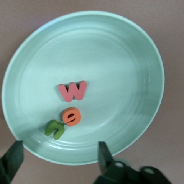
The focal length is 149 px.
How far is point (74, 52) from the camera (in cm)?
17.5
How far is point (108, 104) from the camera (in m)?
0.211
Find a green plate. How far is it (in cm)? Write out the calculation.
Pixel: (132, 58)
Endpoints: (4, 116), (161, 58)
Apparent size = √((161 - 4)² + (116 - 58)²) = 167 px
Actual size ≈ 19.2 cm
Depth = focal length × actual size / apparent size = 149 × 19.2 / 167 = 17.1 cm
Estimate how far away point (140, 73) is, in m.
0.193
